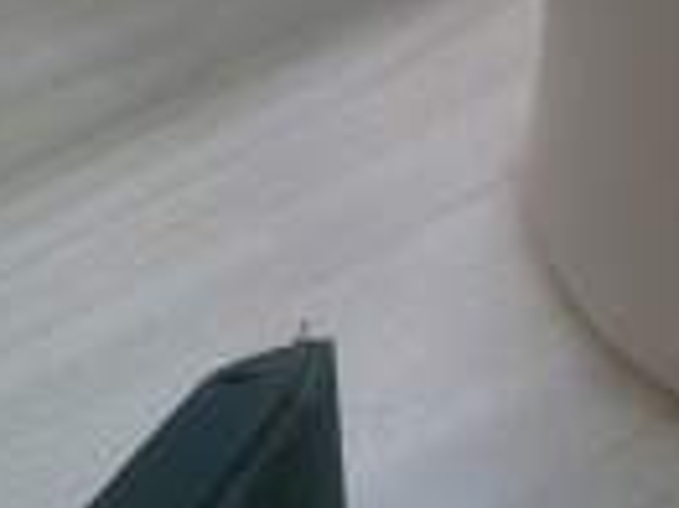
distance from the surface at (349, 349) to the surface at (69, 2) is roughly 79mm
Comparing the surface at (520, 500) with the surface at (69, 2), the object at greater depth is the surface at (69, 2).
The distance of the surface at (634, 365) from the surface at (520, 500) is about 27mm.
